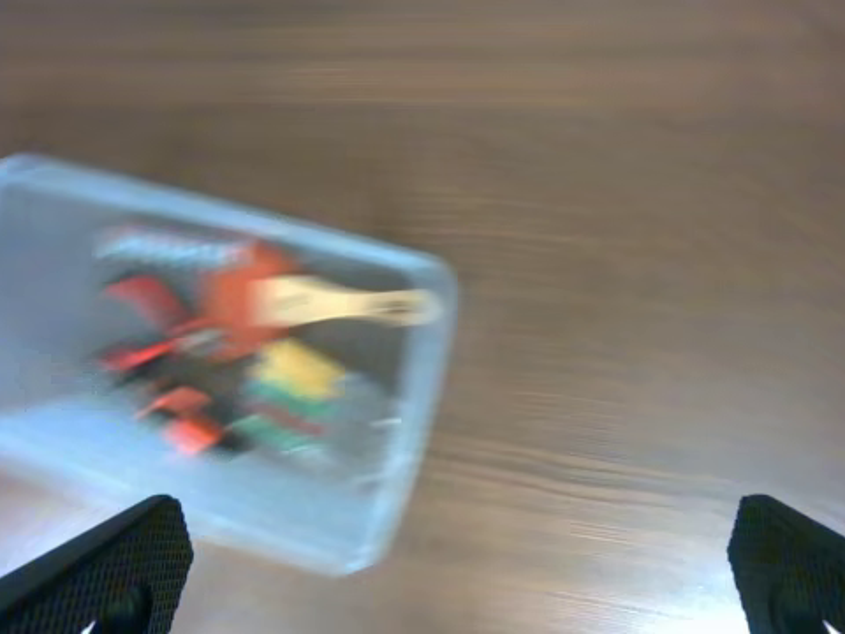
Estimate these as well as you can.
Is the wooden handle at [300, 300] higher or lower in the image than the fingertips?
higher

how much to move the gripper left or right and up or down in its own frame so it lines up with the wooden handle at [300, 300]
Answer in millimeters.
113 to the left and 92 down

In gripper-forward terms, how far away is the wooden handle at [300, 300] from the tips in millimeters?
311

